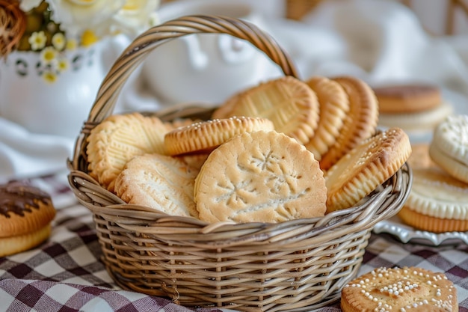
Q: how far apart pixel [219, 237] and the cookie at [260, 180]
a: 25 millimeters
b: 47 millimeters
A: b
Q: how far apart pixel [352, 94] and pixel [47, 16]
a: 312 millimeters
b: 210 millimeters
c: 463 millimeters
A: b
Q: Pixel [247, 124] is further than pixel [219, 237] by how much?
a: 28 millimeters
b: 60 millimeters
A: b
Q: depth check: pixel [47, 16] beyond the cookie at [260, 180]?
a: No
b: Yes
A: b
